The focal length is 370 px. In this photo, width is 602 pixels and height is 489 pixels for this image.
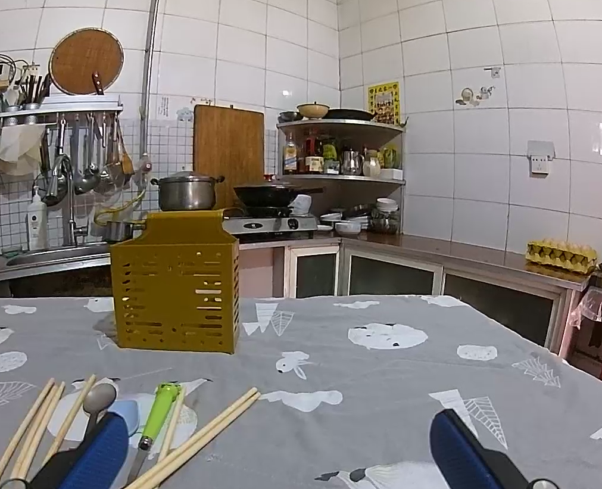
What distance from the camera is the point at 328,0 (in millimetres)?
2339

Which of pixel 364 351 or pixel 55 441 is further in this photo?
pixel 364 351

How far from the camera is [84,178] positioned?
55.43 inches

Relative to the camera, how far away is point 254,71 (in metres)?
2.02

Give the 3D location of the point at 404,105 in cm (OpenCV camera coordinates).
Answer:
(63.3, -86.9, 208.1)

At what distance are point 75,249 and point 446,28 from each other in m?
2.25

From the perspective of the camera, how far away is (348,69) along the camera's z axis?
2.39m

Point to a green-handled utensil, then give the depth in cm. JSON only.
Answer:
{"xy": [159, 412], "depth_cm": 26.5}

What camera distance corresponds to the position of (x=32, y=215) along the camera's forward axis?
128.6 cm

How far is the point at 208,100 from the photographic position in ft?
6.09

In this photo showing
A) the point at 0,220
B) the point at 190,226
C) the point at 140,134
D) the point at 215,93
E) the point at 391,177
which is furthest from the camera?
the point at 391,177

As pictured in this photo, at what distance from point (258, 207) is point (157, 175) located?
0.54 m

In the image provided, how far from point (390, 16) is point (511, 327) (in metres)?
2.02

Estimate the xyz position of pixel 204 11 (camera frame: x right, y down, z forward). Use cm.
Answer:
(-51.6, -138.1, 176.5)

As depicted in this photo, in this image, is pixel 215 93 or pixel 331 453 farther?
pixel 215 93

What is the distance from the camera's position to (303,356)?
0.41m

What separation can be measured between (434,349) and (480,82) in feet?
5.91

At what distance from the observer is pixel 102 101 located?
1.45m
